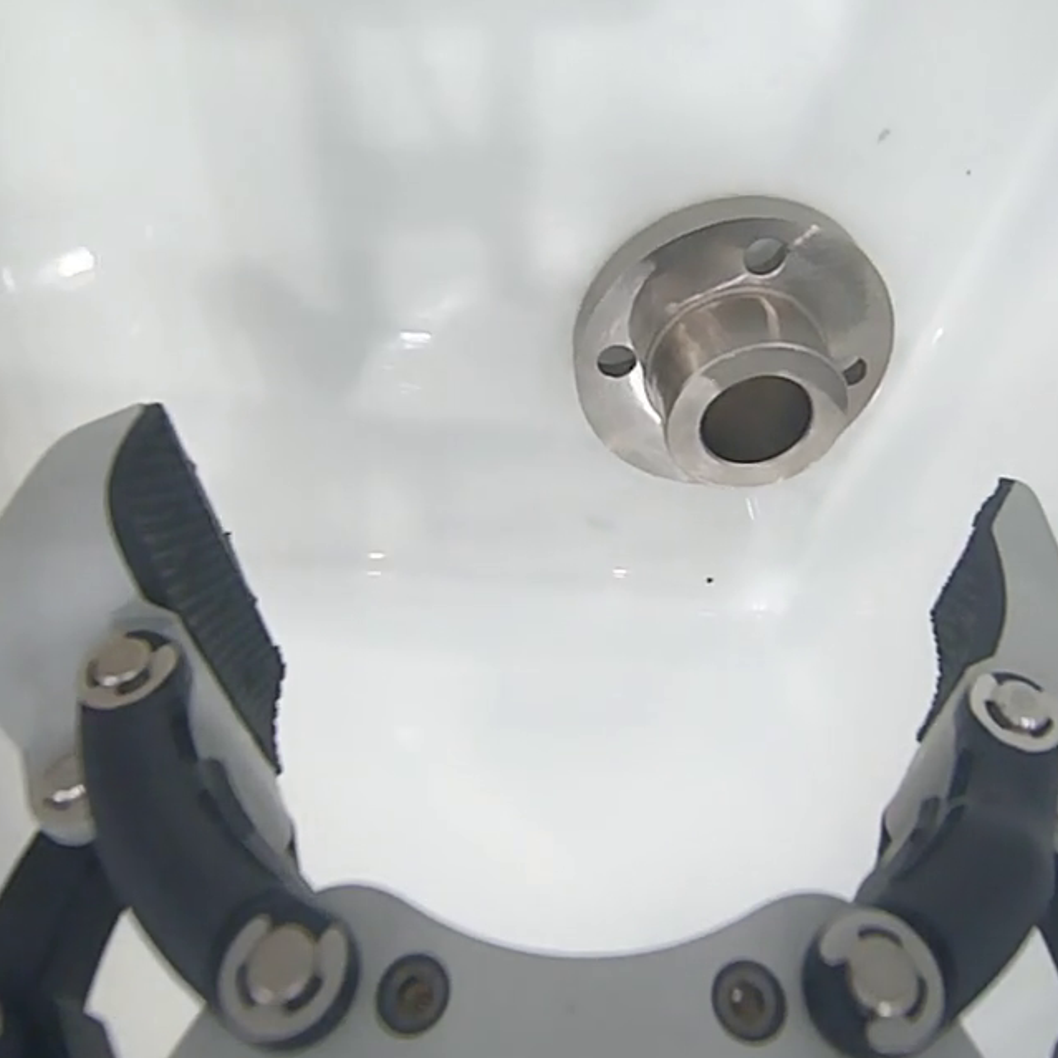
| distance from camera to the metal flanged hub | 12.3 cm |
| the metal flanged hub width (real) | 5.8 cm |
